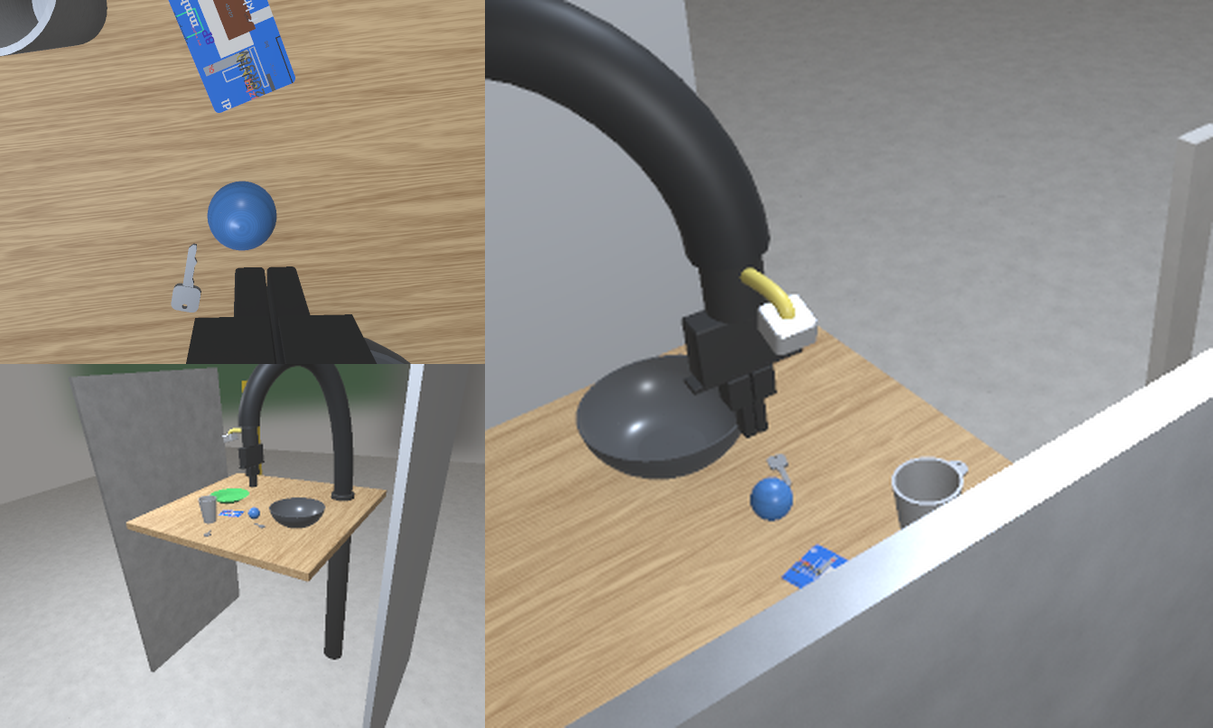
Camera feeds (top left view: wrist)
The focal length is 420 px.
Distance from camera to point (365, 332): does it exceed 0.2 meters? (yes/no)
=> Yes
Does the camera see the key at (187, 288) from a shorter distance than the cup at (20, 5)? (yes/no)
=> No
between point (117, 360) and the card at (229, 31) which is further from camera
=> point (117, 360)
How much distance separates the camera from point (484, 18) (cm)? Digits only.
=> 24.6
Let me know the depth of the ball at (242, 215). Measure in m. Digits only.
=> 0.236
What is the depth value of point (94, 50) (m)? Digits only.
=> 0.255
